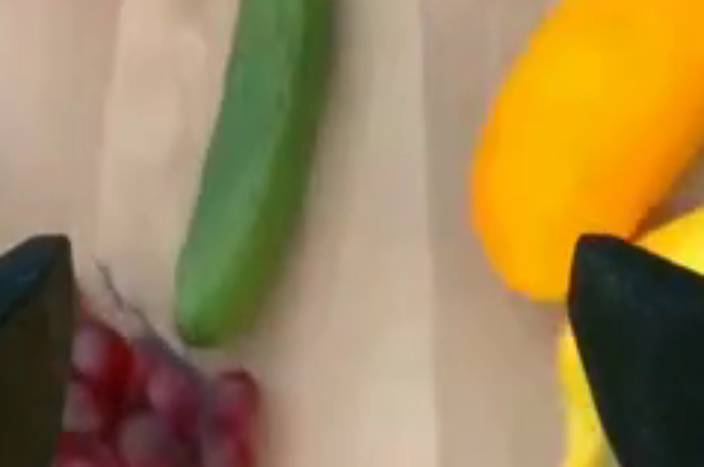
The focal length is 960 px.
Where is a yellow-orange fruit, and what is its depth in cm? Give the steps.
Pixel: (607, 113)
Opposite edges: (521, 53), (678, 177)
Apparent size = √((678 − 521)² + (177 − 53)²) = 200 px
Physical size ≈ 5.4 cm
Depth = focal length × physical size / apparent size = 960 × 5.4 / 200 = 25.9 cm
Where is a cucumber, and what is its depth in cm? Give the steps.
Pixel: (255, 128)
Opposite edges: (213, 126), (314, 148)
Apparent size = √((314 − 213)² + (148 − 126)²) = 103 px
Physical size ≈ 3.6 cm
Depth = focal length × physical size / apparent size = 960 × 3.6 / 103 = 33.6 cm
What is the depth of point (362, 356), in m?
0.31
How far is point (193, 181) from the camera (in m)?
0.38
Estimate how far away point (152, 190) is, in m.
0.38
